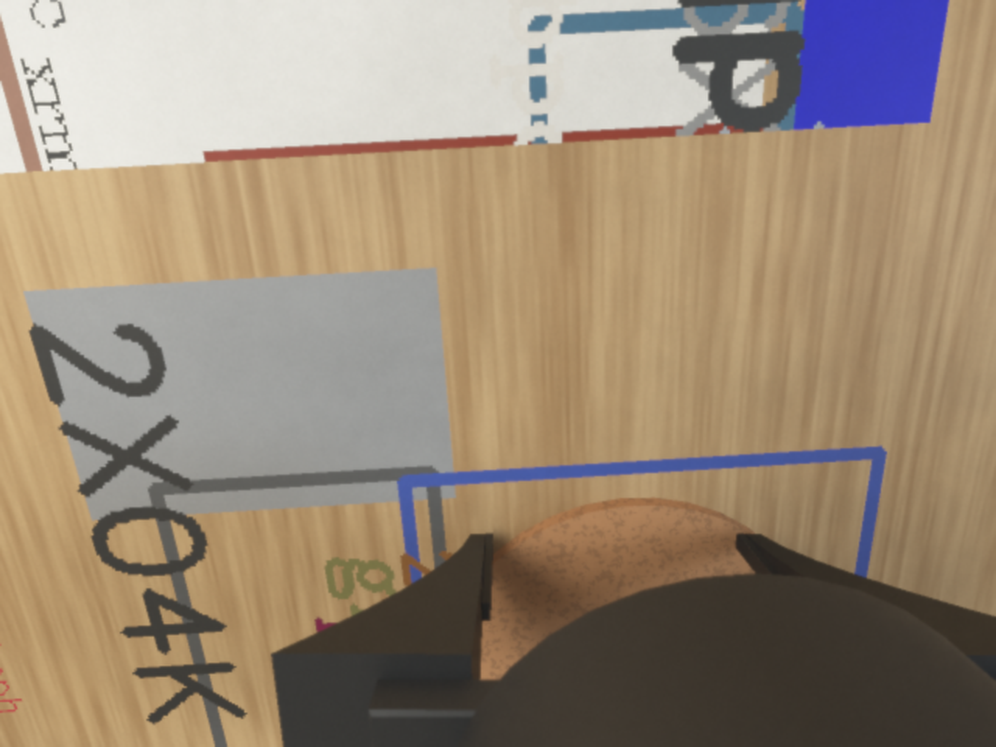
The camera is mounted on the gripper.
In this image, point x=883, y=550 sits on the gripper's right.
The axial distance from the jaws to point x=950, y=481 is 0.6 centimetres.
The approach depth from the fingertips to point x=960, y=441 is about 0.6 centimetres.
